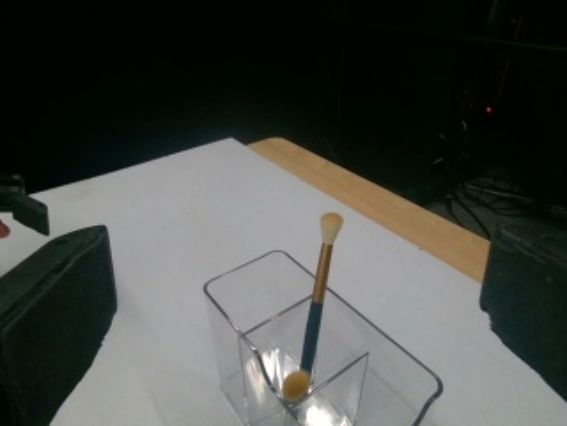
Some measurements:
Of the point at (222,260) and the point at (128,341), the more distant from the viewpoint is the point at (222,260).
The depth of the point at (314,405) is 20.1cm.
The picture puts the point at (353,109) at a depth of 156.7cm.
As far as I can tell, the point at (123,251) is 42.0cm from the camera.
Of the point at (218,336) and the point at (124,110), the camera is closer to the point at (218,336).
